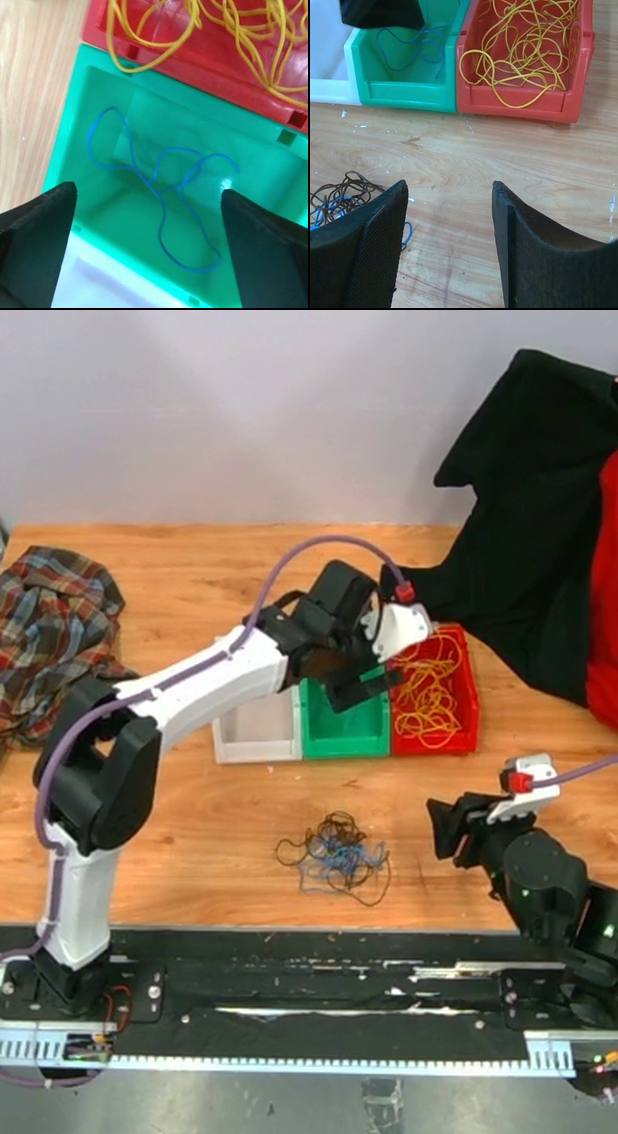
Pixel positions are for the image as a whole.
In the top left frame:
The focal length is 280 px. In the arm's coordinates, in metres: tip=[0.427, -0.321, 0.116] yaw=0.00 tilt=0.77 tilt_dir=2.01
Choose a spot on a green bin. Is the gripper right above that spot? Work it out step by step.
Green bin: at (71, 128)
Spot straight below the gripper: (191, 161)
Offset right in the picture ≈ -0.058 m
Offset up in the picture ≈ 0.030 m
Picture right, in the arm's axes = (cos(yaw), sin(yaw)) = (cos(0.00), sin(0.00)) = (1.000, 0.000)
Picture up, in the arm's axes = (-sin(yaw), cos(yaw)) = (0.000, 1.000)
Move = offset right · picture right + offset up · picture up = -0.058 · (1.000, 0.000) + 0.030 · (0.000, 1.000) = (-0.058, 0.030) m
New position = tip + move = (0.427, -0.321) + (-0.058, 0.030) = (0.369, -0.291) m
Length of the move = √((-0.058)² + 0.030²) = 0.065 m
Lined up (within 0.02 m)? 0.065 ≥ 0.02, so no
